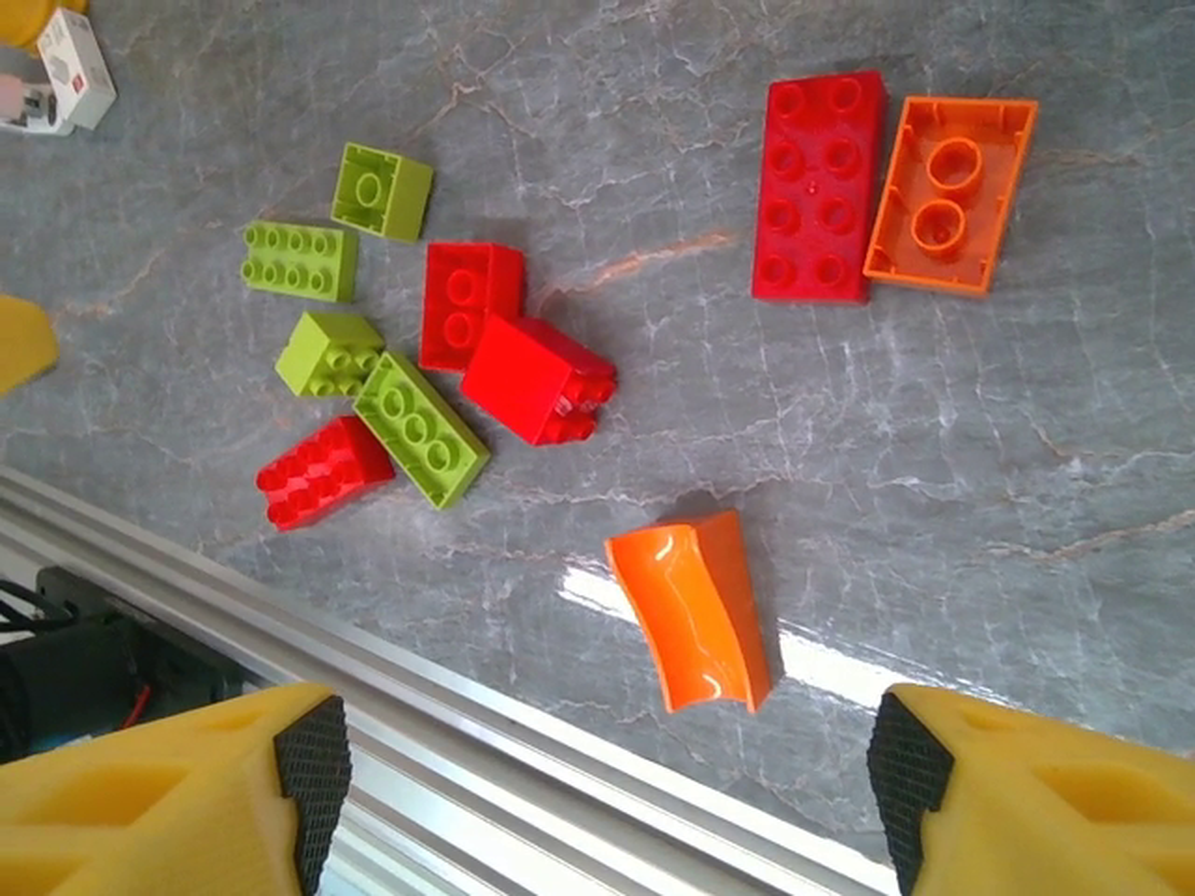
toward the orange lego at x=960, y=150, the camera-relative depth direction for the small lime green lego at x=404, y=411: closer
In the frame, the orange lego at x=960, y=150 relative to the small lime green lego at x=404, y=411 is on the right.
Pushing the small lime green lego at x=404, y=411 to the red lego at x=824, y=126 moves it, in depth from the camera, closer
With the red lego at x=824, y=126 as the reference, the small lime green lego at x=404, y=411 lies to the left in the picture.
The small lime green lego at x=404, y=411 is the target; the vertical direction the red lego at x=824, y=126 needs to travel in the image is down.
